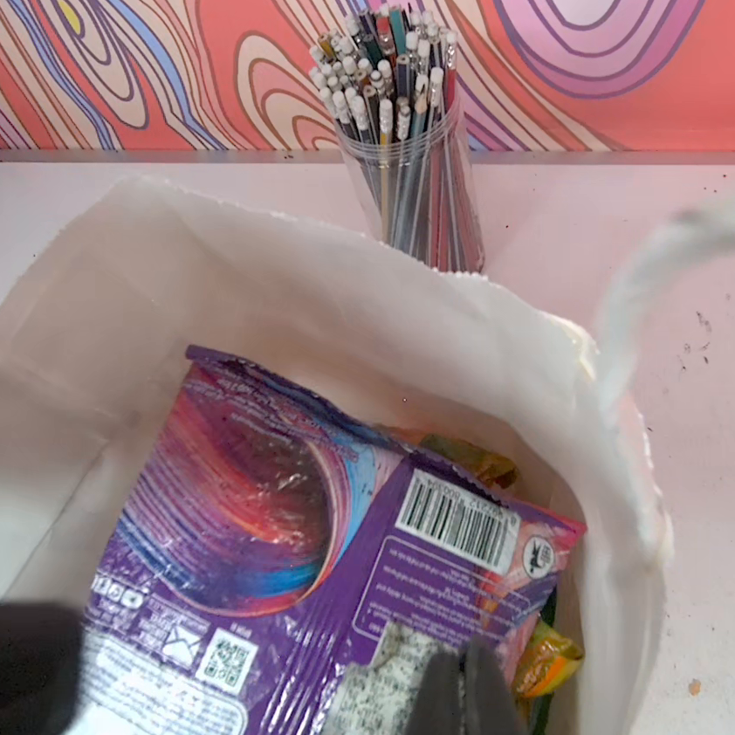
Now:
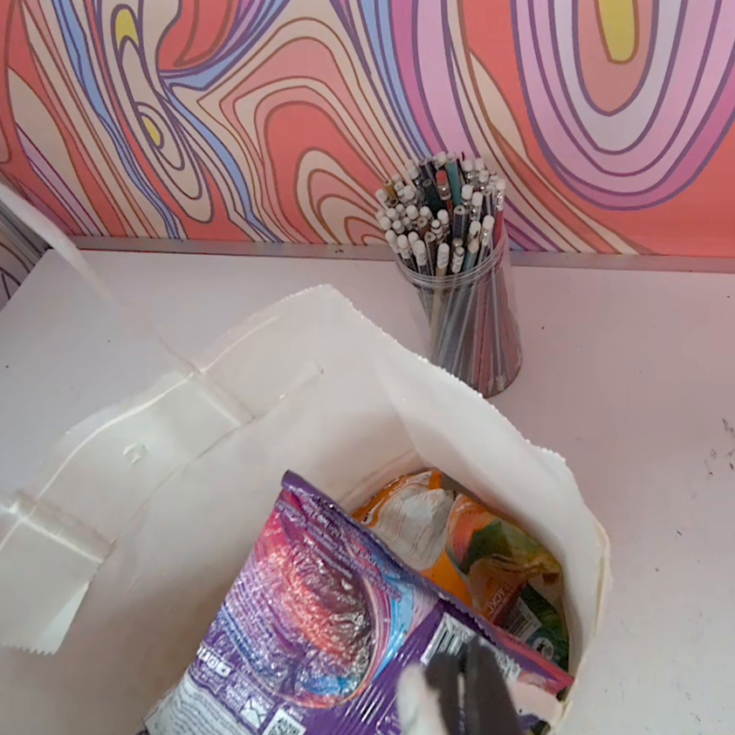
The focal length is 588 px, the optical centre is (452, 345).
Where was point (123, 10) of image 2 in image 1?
out of view
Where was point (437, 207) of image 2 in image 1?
[378, 59]
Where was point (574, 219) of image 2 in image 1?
[541, 111]
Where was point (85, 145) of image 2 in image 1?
out of view
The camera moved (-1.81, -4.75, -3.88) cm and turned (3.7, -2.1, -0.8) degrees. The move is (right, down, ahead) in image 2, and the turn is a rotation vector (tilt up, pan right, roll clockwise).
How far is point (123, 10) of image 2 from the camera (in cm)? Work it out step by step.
Same point in image 1: out of view, so can't triangulate
Depth ≈ 53.2 cm
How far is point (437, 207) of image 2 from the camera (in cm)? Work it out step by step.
Same point in image 1: (378, 59)
Lens distortion: small, but non-square pixels can throw off triangulation
Depth ≈ 40.6 cm
